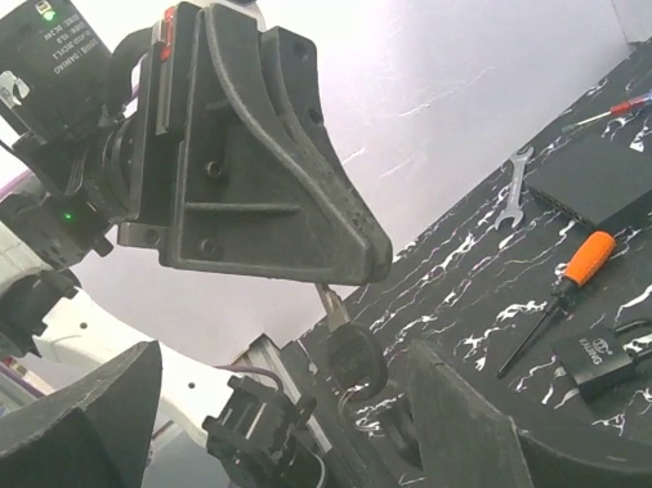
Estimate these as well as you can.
How far must the arm move sideways so the gripper is aligned with the padlock at (597, 359)? (Unit: mm)
right 263 mm
How far must I push the gripper forward so the fingertips line up with the padlock at (597, 359)? (Unit: mm)
about 160 mm
